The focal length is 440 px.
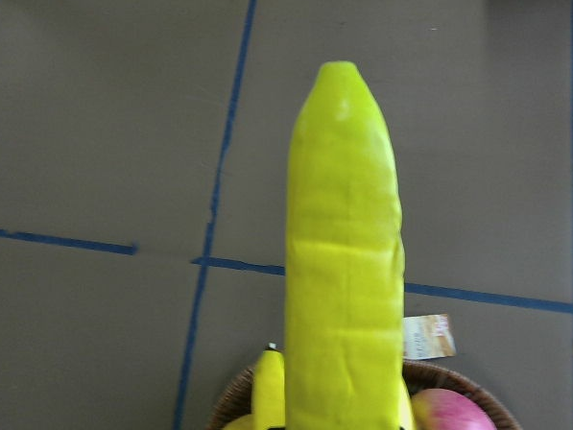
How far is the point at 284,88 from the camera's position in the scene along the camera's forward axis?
55.6 centimetres

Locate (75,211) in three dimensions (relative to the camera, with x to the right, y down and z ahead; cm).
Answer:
(-26.6, -0.4, 56.5)

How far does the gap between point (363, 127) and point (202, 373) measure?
1.444 ft

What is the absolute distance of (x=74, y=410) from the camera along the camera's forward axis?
50.7 cm

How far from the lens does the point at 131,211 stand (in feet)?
1.81

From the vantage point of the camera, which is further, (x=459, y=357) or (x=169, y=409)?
(x=169, y=409)

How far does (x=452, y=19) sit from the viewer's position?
0.54m

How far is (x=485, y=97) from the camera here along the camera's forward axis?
0.51 metres

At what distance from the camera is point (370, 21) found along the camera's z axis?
0.56 meters

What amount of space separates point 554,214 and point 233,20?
457mm

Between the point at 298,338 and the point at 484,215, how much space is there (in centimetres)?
42.4

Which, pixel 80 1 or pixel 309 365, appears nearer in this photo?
pixel 309 365

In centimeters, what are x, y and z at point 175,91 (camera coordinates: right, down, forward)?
(-14.5, -16.1, 58.1)

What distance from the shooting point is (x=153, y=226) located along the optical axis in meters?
0.54

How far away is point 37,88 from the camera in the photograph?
24.38 inches

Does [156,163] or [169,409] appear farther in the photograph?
[156,163]

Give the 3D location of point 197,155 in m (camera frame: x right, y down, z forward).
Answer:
(-0.111, -0.075, 0.555)

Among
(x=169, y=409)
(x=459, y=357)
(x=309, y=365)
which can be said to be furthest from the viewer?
(x=169, y=409)

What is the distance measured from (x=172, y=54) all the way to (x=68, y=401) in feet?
1.47

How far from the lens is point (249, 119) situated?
55.4 centimetres

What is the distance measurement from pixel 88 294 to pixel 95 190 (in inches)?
5.11

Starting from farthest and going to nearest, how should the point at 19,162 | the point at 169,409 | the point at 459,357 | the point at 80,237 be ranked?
the point at 19,162 > the point at 80,237 > the point at 169,409 > the point at 459,357

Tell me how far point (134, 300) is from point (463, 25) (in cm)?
51.5
